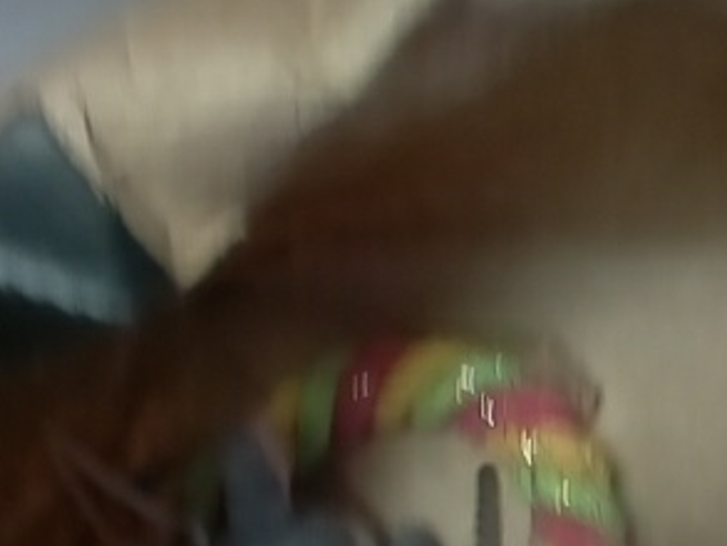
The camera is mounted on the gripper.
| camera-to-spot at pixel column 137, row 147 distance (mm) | 86 |
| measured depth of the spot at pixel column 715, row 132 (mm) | 148 |
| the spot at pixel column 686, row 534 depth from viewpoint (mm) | 158 |
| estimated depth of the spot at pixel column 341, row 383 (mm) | 171 |
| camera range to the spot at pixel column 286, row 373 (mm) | 182 |
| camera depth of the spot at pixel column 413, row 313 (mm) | 181 |
